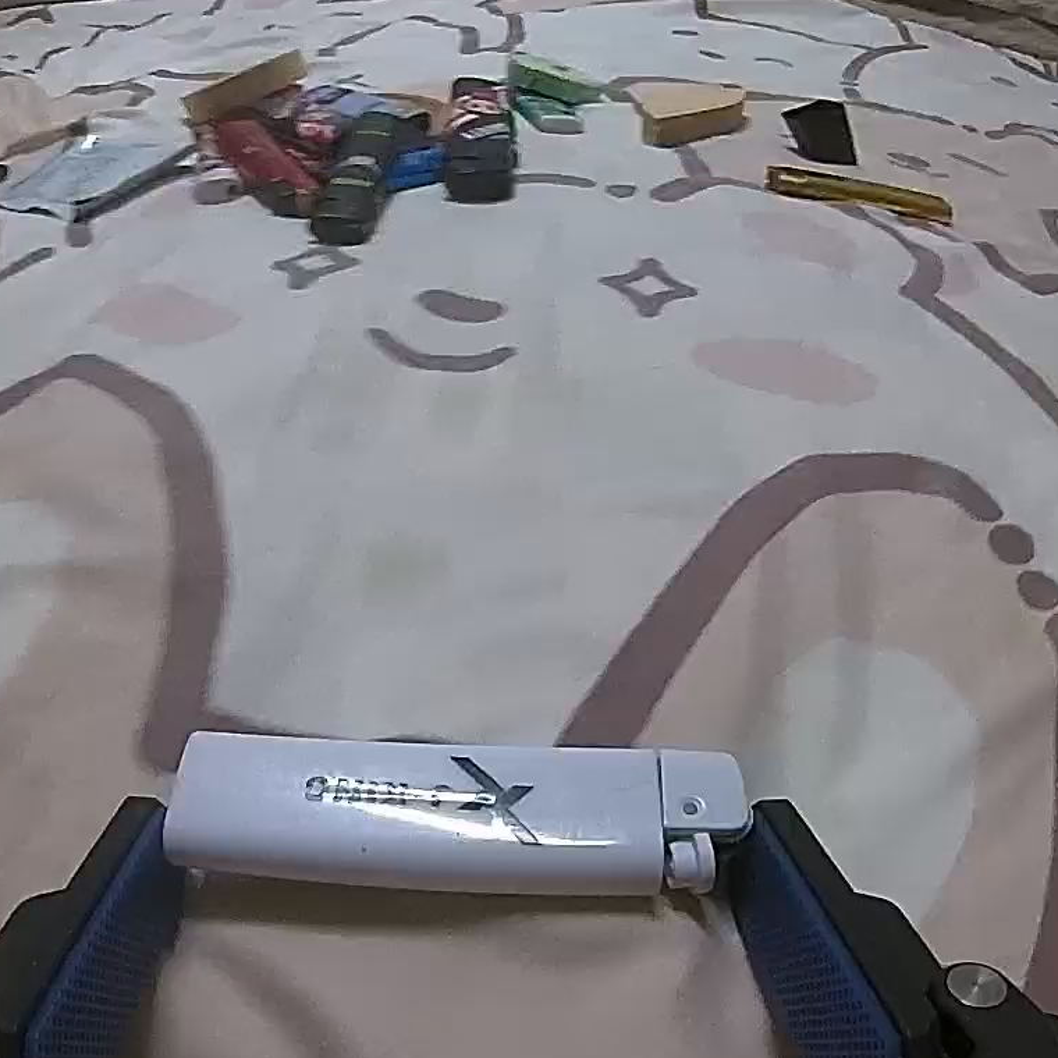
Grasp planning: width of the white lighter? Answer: 2.0 cm
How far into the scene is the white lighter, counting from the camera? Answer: 10.9 cm
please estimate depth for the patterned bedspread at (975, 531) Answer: 16.0 cm
